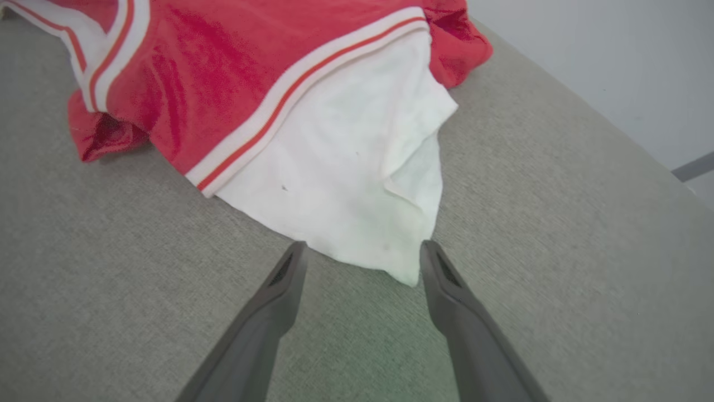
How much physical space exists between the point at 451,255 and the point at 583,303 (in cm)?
9.9

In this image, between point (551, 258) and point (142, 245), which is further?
point (551, 258)

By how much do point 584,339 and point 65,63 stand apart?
37.3cm

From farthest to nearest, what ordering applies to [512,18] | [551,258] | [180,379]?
[512,18] → [551,258] → [180,379]

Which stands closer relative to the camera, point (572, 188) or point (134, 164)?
point (134, 164)

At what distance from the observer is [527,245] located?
181 mm

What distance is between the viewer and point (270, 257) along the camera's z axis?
0.15 metres

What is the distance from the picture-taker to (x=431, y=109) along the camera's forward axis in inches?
5.99

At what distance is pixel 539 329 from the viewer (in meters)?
0.16

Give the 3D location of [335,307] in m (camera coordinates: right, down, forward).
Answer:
(-0.010, 0.058, 0.148)

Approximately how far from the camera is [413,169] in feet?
0.51

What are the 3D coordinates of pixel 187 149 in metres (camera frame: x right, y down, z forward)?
(-0.090, -0.027, 0.148)

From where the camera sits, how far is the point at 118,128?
14.7 centimetres

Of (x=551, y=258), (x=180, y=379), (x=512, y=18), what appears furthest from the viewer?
(x=512, y=18)

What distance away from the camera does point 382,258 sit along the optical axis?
153 millimetres

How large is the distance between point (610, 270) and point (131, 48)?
1.085 feet

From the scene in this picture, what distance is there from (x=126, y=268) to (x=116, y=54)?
110 millimetres

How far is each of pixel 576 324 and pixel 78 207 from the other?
0.30 metres

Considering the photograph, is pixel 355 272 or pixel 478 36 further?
pixel 478 36

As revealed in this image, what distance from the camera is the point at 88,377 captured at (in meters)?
0.13

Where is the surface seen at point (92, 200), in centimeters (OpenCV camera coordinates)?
(-14.3, 0.0, 14.6)

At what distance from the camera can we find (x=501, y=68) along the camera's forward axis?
0.25m

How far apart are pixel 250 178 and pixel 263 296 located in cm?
9.1
